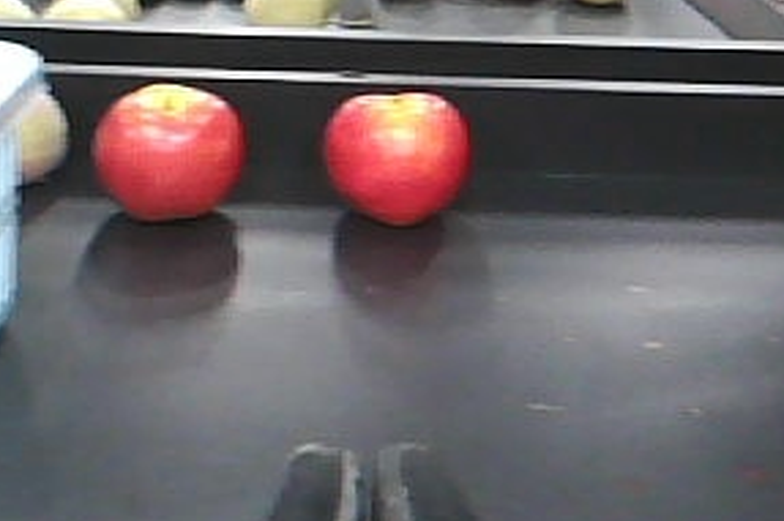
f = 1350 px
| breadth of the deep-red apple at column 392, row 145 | 9.7 cm. |
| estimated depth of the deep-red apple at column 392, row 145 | 89.4 cm. |
